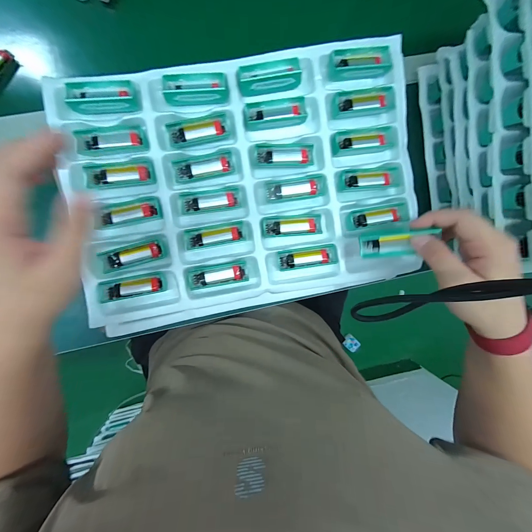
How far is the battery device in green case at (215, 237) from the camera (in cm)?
34.5
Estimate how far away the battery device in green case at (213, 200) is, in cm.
34.5
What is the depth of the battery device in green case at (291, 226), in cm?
34.9
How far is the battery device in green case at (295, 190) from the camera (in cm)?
34.9
